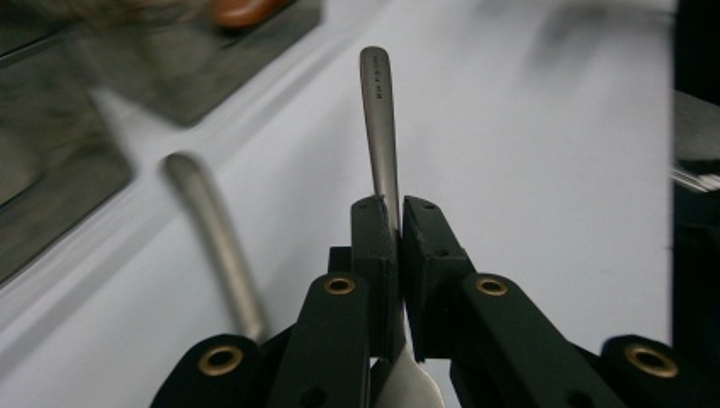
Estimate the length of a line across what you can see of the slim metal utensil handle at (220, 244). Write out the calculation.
Real size ≈ 1.2 cm
Opposite edges: (210, 250), (236, 238)
Size in pixels = √((236 - 210)² + (250 - 238)²) = 29 px
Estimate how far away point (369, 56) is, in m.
0.16
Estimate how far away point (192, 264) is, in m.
0.16
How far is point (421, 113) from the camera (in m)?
0.24
